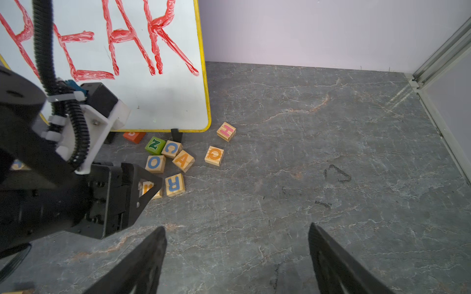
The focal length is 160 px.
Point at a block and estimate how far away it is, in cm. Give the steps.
Pixel: (174, 182)
Edges: (172, 176), (176, 194)
Size in pixels = sqrt((176 - 172)^2 + (194 - 176)^2) = 18 px
True size: about 3.3 cm
Depth = focal length * true size / size in pixels = 160 * 3.3 / 18 = 29.3 cm
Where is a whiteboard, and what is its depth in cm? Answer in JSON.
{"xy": [162, 89], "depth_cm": 29.7}
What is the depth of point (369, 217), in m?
0.28
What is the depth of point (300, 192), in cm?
30.1
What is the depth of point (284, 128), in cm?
36.8
